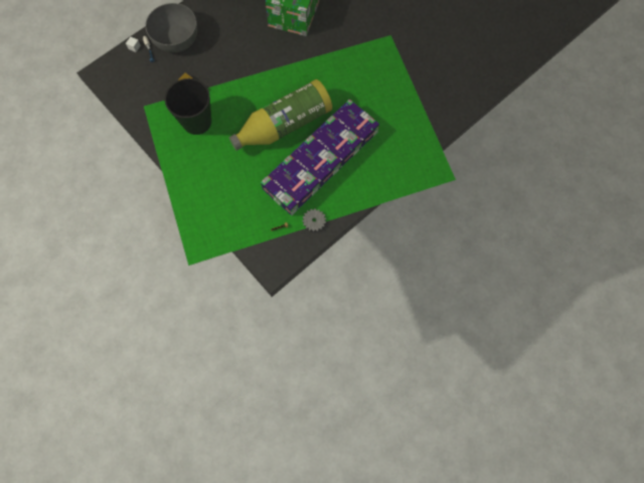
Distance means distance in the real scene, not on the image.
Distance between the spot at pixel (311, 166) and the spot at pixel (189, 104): 29cm
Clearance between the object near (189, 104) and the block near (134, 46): 19cm
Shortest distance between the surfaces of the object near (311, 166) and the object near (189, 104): 17cm
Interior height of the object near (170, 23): 5cm
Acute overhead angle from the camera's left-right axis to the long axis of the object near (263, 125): 32°
